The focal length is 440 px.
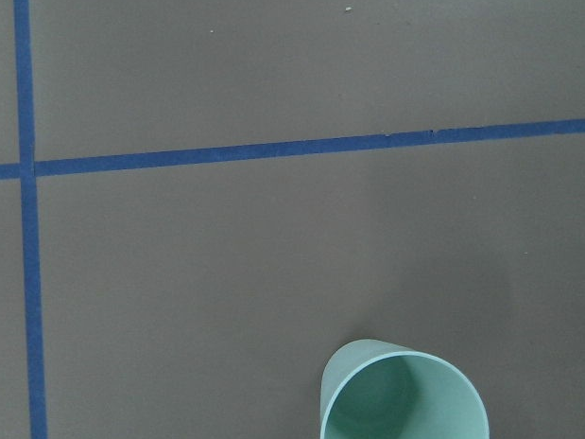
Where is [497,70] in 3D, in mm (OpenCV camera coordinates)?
(140, -102, 300)

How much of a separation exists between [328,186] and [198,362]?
0.454 ft

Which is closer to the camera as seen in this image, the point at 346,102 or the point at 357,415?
the point at 357,415

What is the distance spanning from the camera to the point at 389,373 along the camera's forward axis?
274mm

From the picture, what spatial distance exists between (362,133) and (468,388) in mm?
164

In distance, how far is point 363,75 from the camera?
29.5cm

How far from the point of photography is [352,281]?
0.283 m

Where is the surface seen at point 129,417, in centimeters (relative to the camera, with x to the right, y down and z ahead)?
(-10.0, 12.2, 26.8)

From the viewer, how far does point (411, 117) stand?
0.965ft

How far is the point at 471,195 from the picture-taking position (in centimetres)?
29.2

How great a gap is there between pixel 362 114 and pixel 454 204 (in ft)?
0.279

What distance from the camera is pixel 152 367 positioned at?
10.68 inches

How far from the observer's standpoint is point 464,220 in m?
0.290

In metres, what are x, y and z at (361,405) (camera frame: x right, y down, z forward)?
(0.043, 0.116, 0.273)

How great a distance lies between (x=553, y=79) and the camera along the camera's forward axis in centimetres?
30.2

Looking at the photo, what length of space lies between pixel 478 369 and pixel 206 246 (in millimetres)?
192

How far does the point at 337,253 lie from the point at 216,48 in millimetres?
156

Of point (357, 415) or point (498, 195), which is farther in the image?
point (498, 195)

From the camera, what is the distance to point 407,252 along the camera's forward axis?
28.6cm

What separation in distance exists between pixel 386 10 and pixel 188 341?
254 millimetres

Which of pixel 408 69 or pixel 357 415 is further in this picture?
pixel 408 69
